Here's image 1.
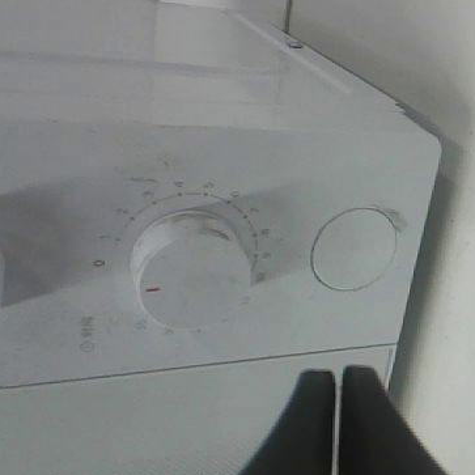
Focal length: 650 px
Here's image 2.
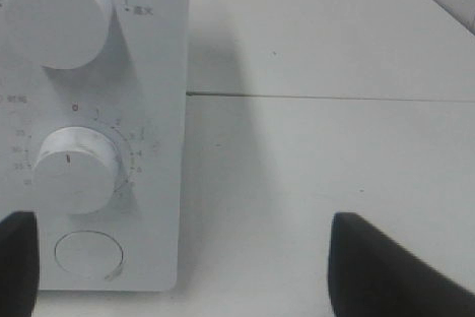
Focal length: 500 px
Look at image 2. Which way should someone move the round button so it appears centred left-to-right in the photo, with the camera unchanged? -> Right
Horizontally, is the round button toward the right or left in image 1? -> Right
